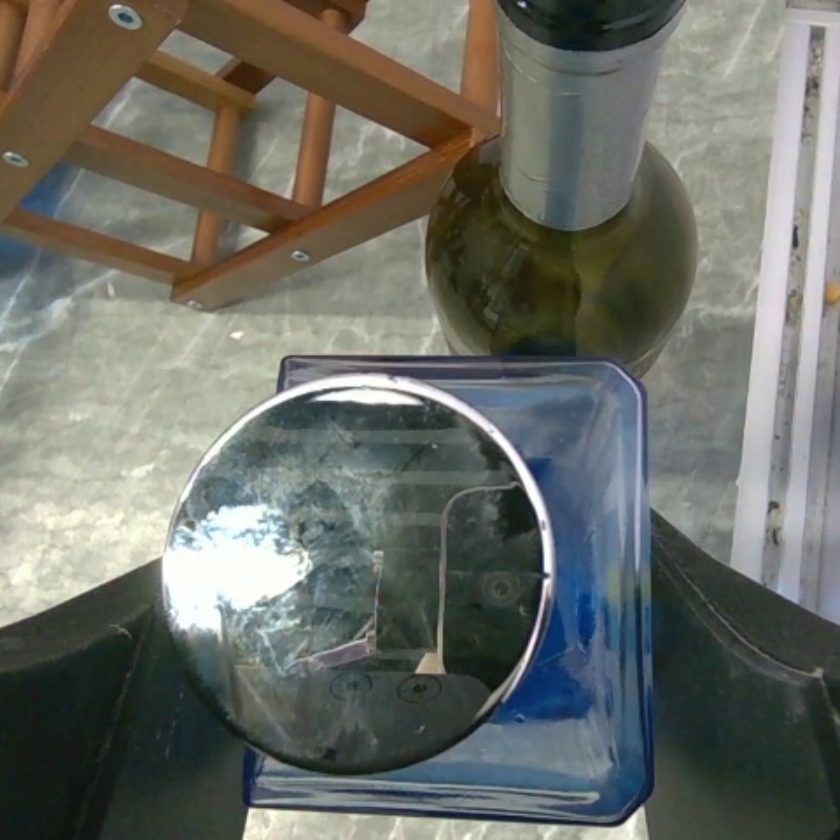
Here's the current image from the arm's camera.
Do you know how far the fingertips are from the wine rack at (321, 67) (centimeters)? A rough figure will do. The straight-line distance between the gripper tips and the wine rack at (321, 67) is 13 cm.
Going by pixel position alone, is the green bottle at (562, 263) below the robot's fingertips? No.
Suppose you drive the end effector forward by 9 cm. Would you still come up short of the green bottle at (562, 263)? no
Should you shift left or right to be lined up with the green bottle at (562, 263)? To reach the green bottle at (562, 263), the hand has to go right.
